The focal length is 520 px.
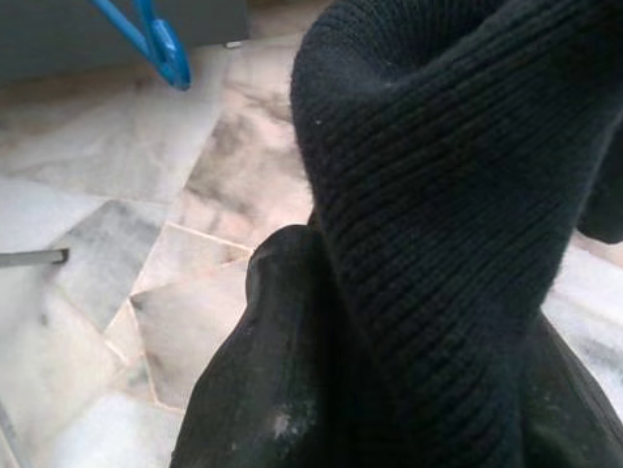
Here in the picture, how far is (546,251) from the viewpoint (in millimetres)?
59

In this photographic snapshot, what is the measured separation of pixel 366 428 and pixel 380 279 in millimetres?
18

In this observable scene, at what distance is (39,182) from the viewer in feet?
3.611

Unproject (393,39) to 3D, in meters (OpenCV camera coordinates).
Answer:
(0.011, -0.026, 0.069)

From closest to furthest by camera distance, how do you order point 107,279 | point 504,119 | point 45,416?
point 504,119 → point 45,416 → point 107,279

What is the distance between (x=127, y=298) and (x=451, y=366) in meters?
0.939

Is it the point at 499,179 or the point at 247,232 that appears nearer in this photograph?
the point at 499,179

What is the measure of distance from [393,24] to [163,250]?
958 mm

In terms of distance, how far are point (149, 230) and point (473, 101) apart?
3.316 feet

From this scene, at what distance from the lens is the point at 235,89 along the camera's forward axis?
1254 mm

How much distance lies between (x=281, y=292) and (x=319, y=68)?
0.029 m

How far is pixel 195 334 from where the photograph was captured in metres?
0.881

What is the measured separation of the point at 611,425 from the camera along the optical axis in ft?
0.199

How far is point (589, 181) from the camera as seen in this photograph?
0.060 meters

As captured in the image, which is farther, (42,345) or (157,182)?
(157,182)

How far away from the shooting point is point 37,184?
3.604 feet

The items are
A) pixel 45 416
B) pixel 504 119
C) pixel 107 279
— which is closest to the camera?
pixel 504 119

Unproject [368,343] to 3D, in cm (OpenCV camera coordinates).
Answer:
(0.6, 1.2, 5.8)

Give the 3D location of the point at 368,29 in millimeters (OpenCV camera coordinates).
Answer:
(8, -27, 69)

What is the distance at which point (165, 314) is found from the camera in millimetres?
905

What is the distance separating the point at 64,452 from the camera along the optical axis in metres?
0.784
